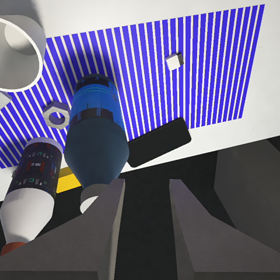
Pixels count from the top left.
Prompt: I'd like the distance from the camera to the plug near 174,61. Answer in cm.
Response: 33.1

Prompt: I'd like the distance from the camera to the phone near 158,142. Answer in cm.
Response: 42.9

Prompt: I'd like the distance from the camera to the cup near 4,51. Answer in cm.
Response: 27.5

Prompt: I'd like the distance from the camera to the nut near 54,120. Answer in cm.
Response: 36.0

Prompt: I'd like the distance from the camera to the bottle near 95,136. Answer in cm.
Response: 20.9

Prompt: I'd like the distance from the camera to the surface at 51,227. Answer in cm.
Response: 170.1

